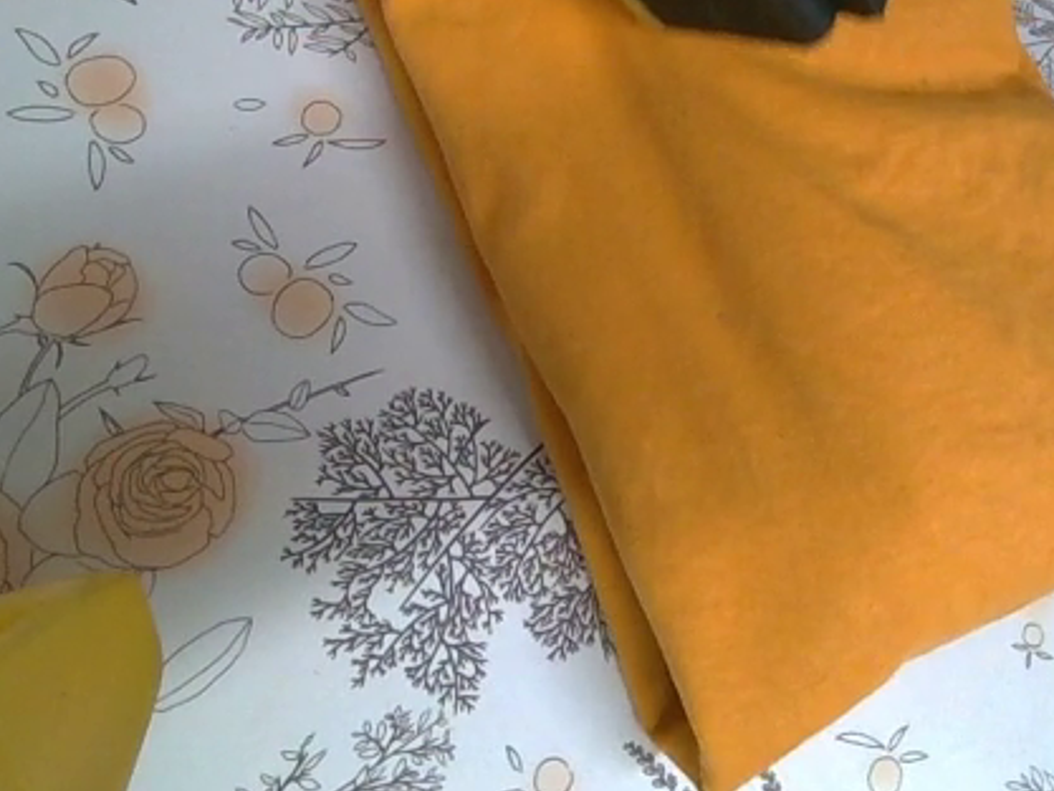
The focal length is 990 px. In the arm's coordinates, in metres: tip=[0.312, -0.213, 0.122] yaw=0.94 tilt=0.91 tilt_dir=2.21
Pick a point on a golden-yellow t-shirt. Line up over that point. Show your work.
Golden-yellow t-shirt: pixel (820, 327)
Going straight down, the gripper lands at: (439, 641)
Gap right in the image ≈ 0.065 m
Gap up in the image ≈ 0.057 m
Image right, in the arm's axes = (cos(yaw), sin(yaw)) = (cos(0.94), sin(0.94)) = (0.590, 0.808)
Image up, in the arm's axes = (-sin(yaw), cos(yaw)) = (-0.808, 0.590)
Move = gap right × image right + gap up × image up = 0.065 × (0.590, 0.808) + 0.057 × (-0.808, 0.590) = (-0.008, 0.086) m
Goal = tip + move = (0.312, -0.213) + (-0.008, 0.086) = (0.304, -0.127) m
Length of the move = √((-0.008)² + 0.086²) = 0.086 m
Lined up before moving (within 0.02 m)? 0.086 ≥ 0.02, so no
